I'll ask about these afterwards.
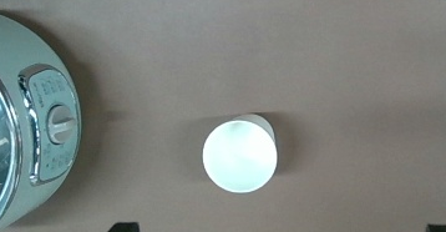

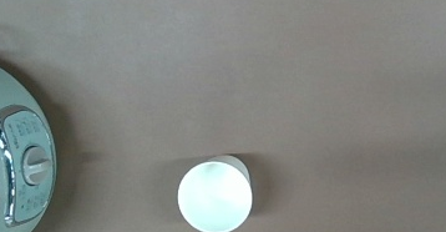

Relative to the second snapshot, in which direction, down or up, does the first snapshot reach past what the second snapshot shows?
down
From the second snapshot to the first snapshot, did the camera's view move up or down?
down
